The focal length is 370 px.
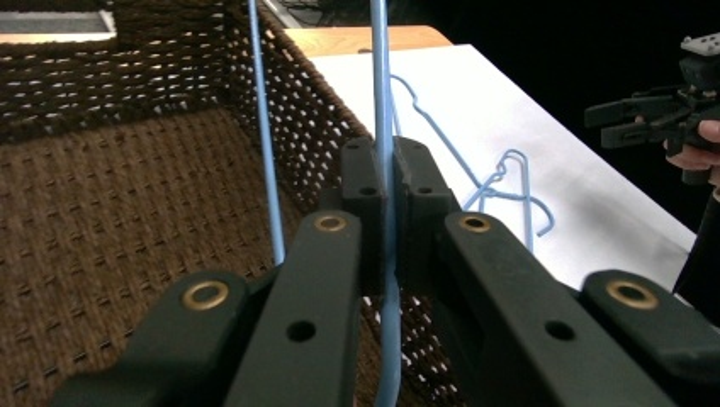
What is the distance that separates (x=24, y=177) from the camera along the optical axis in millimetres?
256

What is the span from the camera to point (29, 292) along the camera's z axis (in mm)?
217

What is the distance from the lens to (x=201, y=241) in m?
0.27

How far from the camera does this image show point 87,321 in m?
0.22

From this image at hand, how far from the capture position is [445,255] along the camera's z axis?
0.08 m

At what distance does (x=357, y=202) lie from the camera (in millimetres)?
88

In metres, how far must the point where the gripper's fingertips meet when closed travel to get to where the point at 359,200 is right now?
0.02

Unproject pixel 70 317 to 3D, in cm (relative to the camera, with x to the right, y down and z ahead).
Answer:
(-17.1, 6.8, 21.6)

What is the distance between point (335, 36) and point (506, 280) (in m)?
0.61

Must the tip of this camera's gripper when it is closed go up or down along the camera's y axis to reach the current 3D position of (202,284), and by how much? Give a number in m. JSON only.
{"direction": "down", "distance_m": 0.019}

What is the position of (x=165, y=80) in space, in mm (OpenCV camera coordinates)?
(-173, -110, 326)

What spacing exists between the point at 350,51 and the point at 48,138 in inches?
16.72

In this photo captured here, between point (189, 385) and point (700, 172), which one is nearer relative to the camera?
point (189, 385)

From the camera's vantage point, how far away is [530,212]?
1.470ft

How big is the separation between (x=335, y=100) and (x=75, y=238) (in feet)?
0.64

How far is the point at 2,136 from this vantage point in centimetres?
26.8

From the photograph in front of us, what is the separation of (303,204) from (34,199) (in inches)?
7.31

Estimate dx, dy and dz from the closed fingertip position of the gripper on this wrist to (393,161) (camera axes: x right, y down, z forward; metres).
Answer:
(0.005, -0.008, 0.002)

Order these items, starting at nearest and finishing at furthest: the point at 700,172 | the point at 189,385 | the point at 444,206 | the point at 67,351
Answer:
the point at 189,385, the point at 444,206, the point at 67,351, the point at 700,172

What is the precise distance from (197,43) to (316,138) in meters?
0.15

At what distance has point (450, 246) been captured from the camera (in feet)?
0.25

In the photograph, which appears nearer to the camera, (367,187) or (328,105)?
(367,187)

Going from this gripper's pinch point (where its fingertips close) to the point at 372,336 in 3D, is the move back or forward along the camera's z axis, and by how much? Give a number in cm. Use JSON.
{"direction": "forward", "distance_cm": 16.7}

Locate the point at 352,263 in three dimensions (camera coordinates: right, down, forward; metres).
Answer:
(-0.001, 0.011, 0.067)

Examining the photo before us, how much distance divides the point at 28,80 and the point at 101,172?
3.01 inches

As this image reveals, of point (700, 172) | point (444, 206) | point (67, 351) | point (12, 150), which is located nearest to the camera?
point (444, 206)

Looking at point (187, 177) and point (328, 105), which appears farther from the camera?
point (187, 177)
